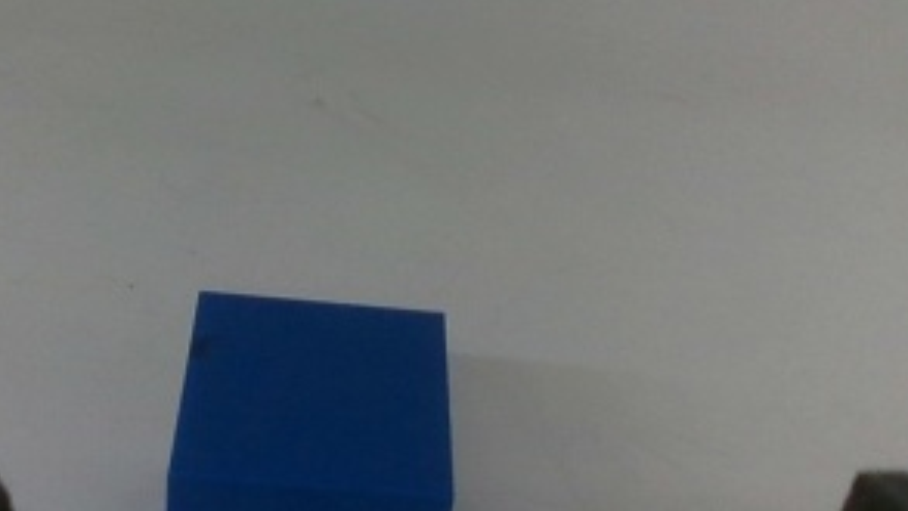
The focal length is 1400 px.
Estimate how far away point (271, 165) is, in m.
0.410
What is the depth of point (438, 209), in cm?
40.1
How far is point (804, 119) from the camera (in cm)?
46.6
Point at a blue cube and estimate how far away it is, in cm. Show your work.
Pixel: (308, 475)
Edge pixels: (170, 473), (454, 494)
Size in the image = sqrt((454 - 170)^2 + (494 - 473)^2) = 285 px
True size ≈ 4.8 cm
Depth = focal length * true size / size in the image = 1400 * 4.8 / 285 = 23.6 cm
